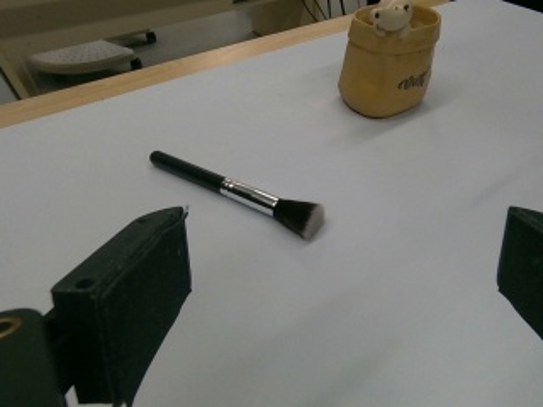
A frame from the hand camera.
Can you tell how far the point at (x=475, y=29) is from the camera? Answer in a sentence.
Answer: The point at (x=475, y=29) is at a depth of 470 mm.
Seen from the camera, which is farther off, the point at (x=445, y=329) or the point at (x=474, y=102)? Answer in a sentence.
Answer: Checking the point at (x=445, y=329) against the point at (x=474, y=102), the farther from the camera turns out to be the point at (x=474, y=102).
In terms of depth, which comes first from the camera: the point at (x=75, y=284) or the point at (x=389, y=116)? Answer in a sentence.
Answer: The nearer to the camera, of the point at (x=75, y=284) and the point at (x=389, y=116), is the point at (x=75, y=284).
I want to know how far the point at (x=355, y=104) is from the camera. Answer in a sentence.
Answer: Looking through the camera, the point at (x=355, y=104) is about 329 mm away.
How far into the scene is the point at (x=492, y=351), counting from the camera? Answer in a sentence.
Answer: In this image, the depth of the point at (x=492, y=351) is roughly 175 mm.
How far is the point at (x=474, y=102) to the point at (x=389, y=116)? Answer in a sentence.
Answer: The segment joining the point at (x=474, y=102) and the point at (x=389, y=116) has a length of 94 mm.
